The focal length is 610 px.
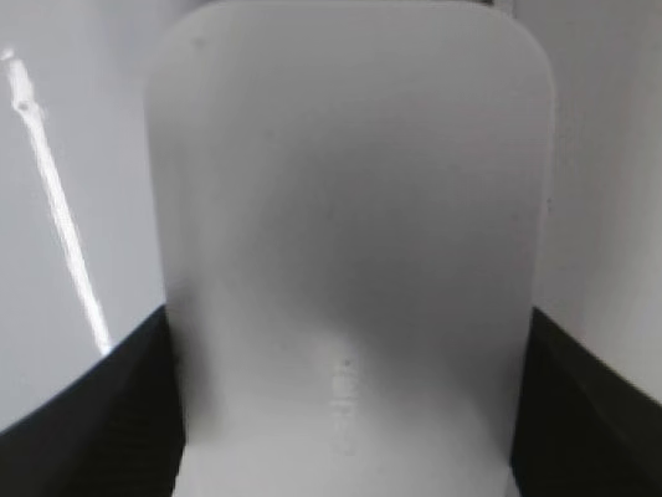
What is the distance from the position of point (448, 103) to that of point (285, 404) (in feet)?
0.199

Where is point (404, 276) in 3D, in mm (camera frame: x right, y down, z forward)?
(12, 5, 102)

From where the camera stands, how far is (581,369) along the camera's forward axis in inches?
3.54

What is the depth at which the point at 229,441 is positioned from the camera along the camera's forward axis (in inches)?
4.63

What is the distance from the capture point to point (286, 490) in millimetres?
122

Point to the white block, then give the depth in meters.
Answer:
[348, 262], 0.101 meters

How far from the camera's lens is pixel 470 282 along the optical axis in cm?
10.2

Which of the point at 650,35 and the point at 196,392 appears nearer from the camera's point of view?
the point at 196,392

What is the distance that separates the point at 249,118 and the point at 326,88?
1.3 centimetres

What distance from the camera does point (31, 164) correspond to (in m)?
0.182

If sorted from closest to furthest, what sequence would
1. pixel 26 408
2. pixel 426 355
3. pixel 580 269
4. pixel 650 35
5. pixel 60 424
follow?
pixel 60 424 → pixel 426 355 → pixel 650 35 → pixel 580 269 → pixel 26 408

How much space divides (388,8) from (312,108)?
0.060 feet

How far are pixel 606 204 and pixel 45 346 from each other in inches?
7.31

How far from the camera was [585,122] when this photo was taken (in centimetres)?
15.9

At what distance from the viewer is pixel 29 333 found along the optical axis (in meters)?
0.212

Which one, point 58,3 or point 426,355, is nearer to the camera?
point 426,355

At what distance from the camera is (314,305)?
4.11 inches

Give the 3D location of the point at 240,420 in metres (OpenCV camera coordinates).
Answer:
(-0.017, 0.032, 0.115)
